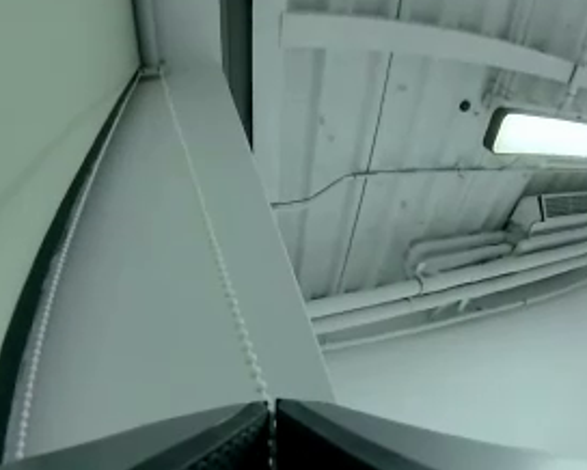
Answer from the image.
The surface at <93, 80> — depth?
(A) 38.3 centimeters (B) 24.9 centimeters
A
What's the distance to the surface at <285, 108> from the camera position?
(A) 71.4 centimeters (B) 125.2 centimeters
B
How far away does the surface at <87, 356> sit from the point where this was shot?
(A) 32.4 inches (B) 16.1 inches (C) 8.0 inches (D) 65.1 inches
C
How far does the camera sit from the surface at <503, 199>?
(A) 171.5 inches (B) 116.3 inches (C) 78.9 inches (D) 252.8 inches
C
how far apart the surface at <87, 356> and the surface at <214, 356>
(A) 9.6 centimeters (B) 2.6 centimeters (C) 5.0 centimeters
A
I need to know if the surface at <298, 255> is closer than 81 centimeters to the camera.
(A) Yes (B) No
B
